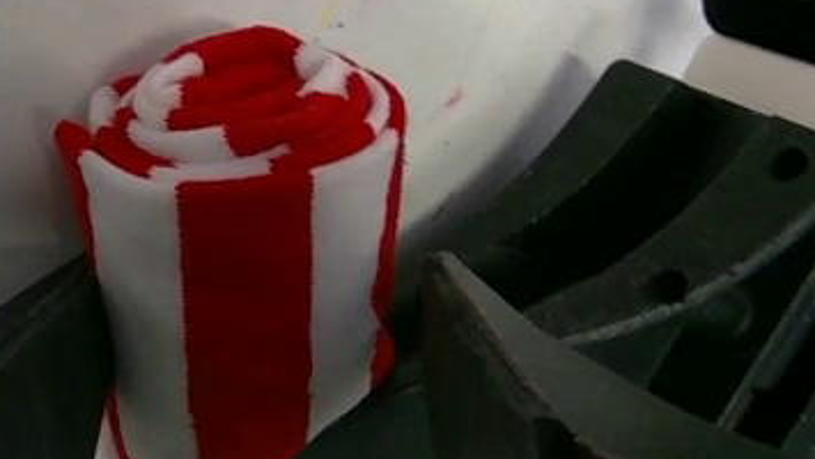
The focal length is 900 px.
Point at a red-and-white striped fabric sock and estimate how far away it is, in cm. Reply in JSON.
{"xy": [235, 173], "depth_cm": 12.1}
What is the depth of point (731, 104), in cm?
19.6
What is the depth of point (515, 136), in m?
0.223
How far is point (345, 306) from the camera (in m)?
0.140
